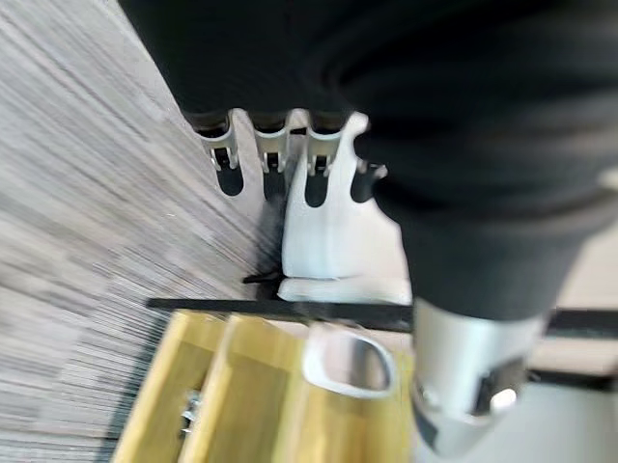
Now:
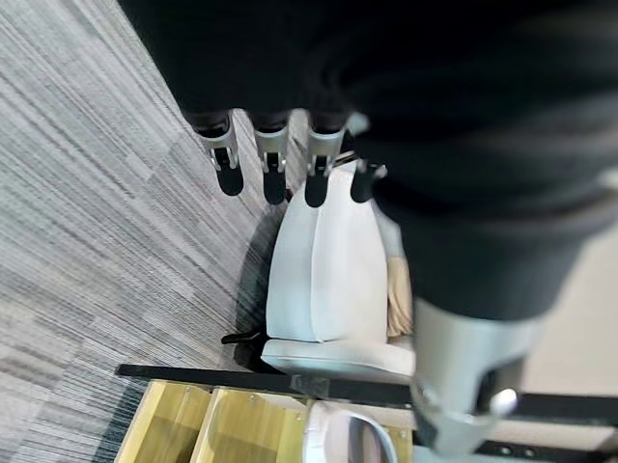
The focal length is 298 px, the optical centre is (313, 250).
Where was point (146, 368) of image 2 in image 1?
[170, 301]
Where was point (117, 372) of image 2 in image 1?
[146, 305]
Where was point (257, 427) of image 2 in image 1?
[269, 354]
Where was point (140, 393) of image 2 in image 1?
[168, 323]
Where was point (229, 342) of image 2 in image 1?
[249, 282]
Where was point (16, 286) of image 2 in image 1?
[47, 227]
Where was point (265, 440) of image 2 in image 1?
[278, 361]
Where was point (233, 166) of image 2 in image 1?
on the gripper
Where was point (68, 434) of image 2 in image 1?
[106, 355]
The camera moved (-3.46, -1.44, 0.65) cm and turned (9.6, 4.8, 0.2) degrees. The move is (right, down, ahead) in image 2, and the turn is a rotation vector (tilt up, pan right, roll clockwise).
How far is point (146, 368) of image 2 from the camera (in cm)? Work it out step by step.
Same point in image 1: (170, 301)
Lens distortion: small
Without the rotation = (170, 301) rotated by (-9.6, -4.8, -0.2) degrees = (131, 359)
Parallax in x = 131 - 146 = -15 px
Pixels from centre = 131 - 313 = -182 px
Depth = (focal length · move right - pixels from centre · move ahead) / parallax = (298 · (-3.46) - (-182) · 0.65) / (-15) = (-1031.08 - (-118.3)) / (-15) = -912.78 / (-15) = 60.9 cm
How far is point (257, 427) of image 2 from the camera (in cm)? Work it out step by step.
Same point in image 1: (269, 354)
Lens distortion: small
Without the rotation = (269, 354) rotated by (-9.6, -4.8, -0.2) degrees = (239, 417)
Parallax in x = 239 - 257 = -18 px
Pixels from centre = 239 - 313 = -74 px
Depth = (focal length · move right - pixels from centre · move ahead) / parallax = (298 · (-3.46) - (-74) · 0.65) / (-18) = (-1031.08 - (-48.1)) / (-18) = -982.98 / (-18) = 54.6 cm
